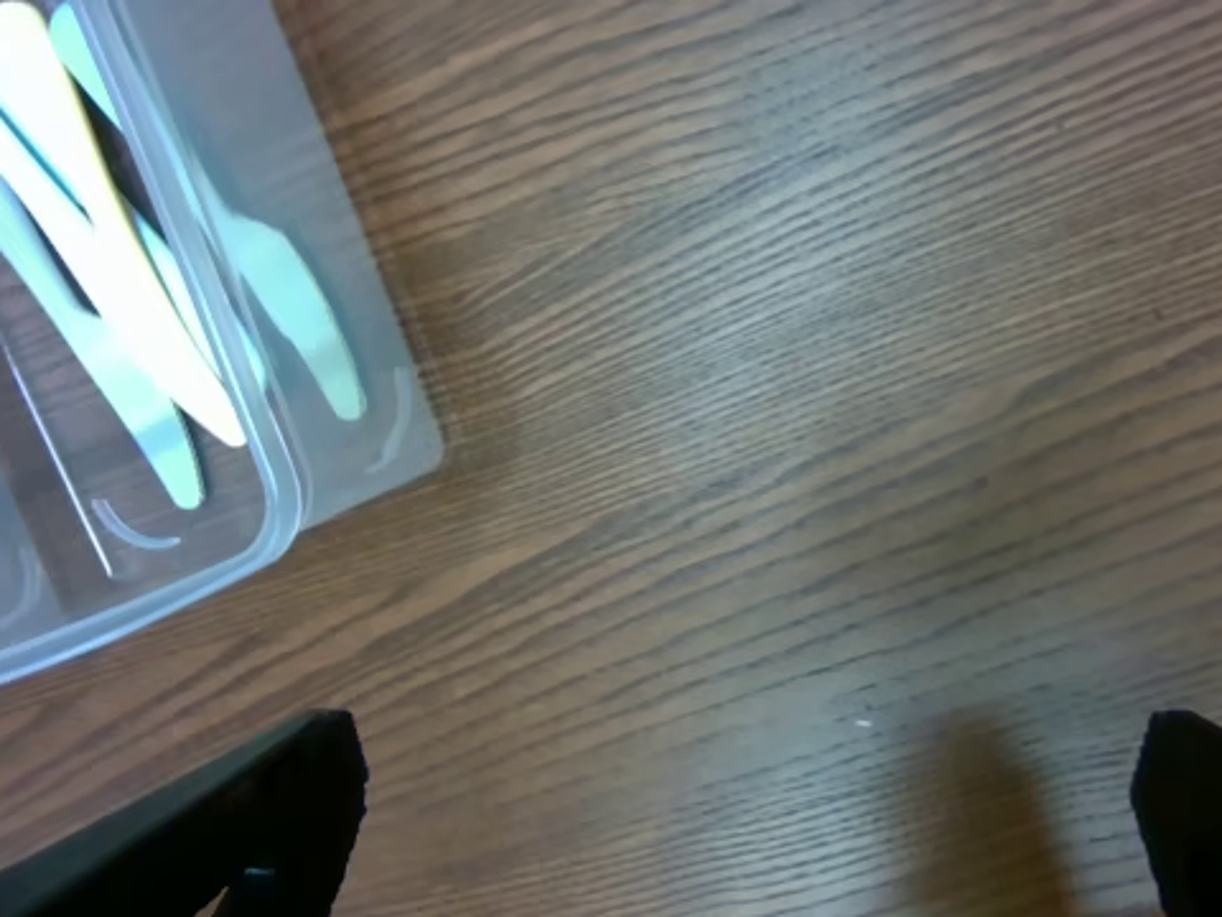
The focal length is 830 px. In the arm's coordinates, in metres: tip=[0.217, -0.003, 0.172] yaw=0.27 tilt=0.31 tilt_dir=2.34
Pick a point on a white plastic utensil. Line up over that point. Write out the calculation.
White plastic utensil: at (260, 250)
Where the gripper would land: (822, 476)
Offset right in the image: about -0.203 m
Offset up in the image: about 0.075 m
Image right, in the arm's axes = (cos(yaw), sin(yaw)) = (cos(0.27), sin(0.27)) = (0.964, 0.267)
Image up, in the arm's axes = (-sin(yaw), cos(yaw)) = (-0.267, 0.964)
Move = offset right * image right + offset up * image up = -0.203 * (0.964, 0.267) + 0.075 * (-0.267, 0.964) = (-0.216, 0.018) m
New position = tip + move = (0.217, -0.003) + (-0.216, 0.018) = (0.001, 0.015) m
Length of the move = sqrt((-0.216)^2 + 0.018^2) = 0.217 m
Lined up already (within 0.02 m)? 0.217 >= 0.02, so no
